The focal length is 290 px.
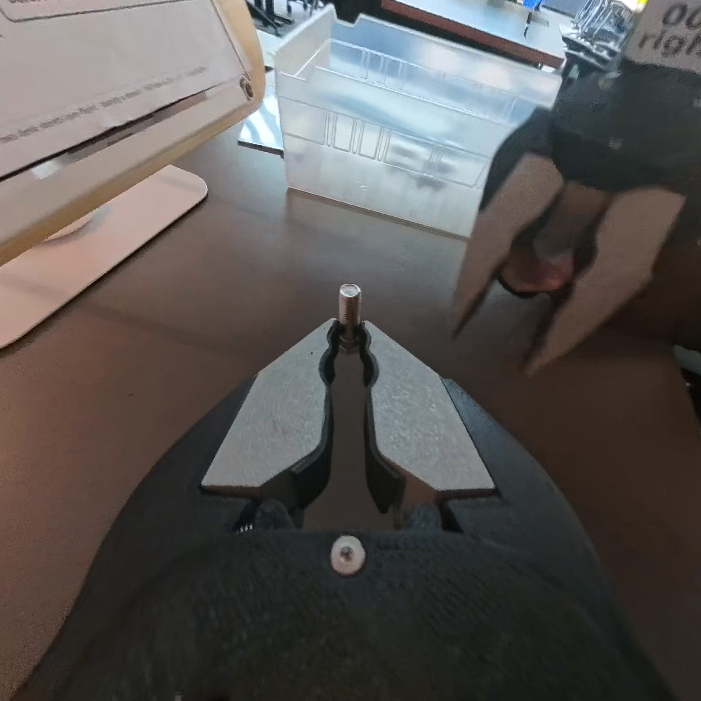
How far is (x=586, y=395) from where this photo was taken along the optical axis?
22.7 cm

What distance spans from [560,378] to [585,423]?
0.036 meters

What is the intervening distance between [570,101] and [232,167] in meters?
0.291

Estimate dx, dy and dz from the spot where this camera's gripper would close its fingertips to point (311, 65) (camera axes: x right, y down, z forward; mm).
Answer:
(-40, -276, 148)

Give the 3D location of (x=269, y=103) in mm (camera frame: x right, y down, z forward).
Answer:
(-110, -337, 401)

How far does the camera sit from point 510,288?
22.4cm

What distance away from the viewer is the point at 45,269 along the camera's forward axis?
0.198 meters

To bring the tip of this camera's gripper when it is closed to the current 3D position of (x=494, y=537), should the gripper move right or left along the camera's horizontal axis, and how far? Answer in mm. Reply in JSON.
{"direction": "right", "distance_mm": 28}

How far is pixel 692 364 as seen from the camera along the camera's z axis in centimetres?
35.7

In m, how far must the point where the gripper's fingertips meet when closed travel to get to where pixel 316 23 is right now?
0.337

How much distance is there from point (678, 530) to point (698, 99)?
9.29 inches

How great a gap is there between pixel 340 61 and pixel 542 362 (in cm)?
43.8

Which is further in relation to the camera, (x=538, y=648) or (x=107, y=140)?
(x=107, y=140)

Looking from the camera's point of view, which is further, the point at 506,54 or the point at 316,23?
the point at 506,54

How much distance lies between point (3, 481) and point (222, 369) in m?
0.107

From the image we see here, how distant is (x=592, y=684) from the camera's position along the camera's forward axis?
0.124 feet

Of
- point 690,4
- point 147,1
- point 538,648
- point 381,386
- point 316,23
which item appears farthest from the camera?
point 316,23

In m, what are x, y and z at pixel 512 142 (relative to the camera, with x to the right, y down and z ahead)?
(0.084, -0.108, 0.152)

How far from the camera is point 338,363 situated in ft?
0.670

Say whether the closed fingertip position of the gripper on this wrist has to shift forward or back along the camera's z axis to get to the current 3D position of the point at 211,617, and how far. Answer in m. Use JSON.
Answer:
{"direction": "back", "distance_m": 0.109}

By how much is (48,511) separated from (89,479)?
17mm

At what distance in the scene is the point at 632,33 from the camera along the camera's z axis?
5.32 inches

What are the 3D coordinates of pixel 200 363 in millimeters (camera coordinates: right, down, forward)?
(-95, 8, 186)

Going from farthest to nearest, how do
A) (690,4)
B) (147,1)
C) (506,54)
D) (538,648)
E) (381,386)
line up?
1. (506,54)
2. (147,1)
3. (690,4)
4. (381,386)
5. (538,648)

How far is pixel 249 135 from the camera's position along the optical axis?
1.124ft

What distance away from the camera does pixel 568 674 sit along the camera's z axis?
3.8cm
